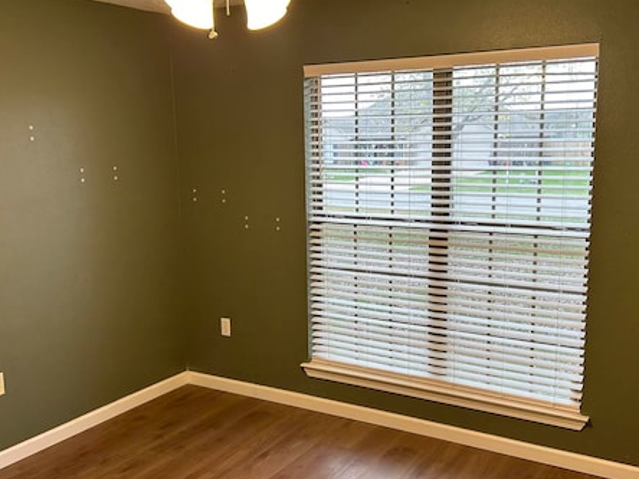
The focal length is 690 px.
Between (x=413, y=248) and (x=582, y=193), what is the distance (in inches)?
34.1

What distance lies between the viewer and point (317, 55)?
142 inches

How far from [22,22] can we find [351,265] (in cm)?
200

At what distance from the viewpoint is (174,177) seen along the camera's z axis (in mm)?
4180

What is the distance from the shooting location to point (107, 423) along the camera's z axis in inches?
149

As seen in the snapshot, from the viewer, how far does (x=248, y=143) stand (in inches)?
154

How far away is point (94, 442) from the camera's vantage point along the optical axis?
3571 millimetres

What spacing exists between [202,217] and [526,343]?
201 cm

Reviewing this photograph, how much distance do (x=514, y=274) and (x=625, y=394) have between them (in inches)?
28.1

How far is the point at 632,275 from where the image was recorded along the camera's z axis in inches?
116

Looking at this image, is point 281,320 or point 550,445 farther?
point 281,320

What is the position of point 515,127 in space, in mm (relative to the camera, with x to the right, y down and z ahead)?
(895, -511, 3134)

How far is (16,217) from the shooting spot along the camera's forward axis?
332 cm

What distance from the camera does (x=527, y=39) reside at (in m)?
3.05

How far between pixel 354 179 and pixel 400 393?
1156 millimetres

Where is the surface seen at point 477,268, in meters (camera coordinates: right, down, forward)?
(0.76, 0.14, 3.33)

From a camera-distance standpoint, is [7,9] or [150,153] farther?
[150,153]

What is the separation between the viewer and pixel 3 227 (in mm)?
3270

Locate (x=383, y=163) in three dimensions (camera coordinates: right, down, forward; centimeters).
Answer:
(33, -39, 353)

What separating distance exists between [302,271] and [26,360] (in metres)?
1.48

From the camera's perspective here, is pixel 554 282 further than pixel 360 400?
No
